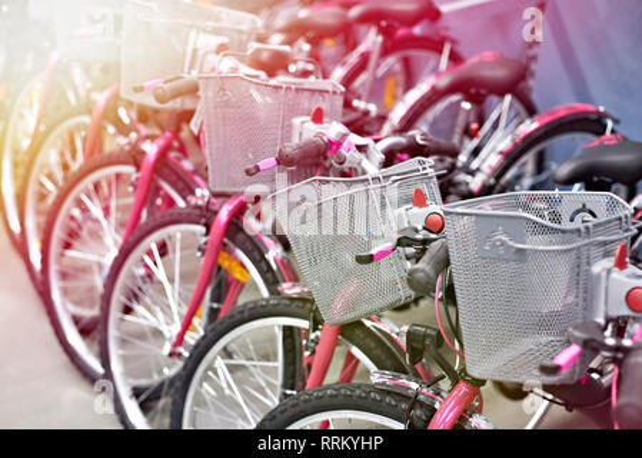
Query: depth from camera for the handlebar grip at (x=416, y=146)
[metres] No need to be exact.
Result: 1.62 metres
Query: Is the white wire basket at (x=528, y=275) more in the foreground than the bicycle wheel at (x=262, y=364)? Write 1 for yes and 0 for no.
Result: 1
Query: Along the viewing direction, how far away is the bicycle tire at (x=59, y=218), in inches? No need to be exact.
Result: 90 inches
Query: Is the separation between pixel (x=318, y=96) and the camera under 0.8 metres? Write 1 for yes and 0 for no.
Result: 0
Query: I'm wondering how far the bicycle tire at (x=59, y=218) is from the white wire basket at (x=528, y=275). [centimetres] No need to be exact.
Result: 143 centimetres
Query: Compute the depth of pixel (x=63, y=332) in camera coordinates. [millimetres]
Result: 2355 millimetres
